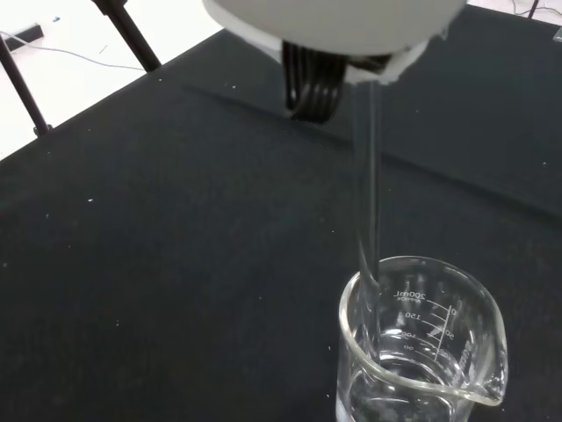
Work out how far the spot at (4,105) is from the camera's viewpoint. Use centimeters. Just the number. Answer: 178.6
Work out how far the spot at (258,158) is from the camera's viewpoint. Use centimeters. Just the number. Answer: 46.5
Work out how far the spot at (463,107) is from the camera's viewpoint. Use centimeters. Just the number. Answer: 51.3
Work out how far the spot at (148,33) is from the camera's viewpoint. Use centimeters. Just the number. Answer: 218.1
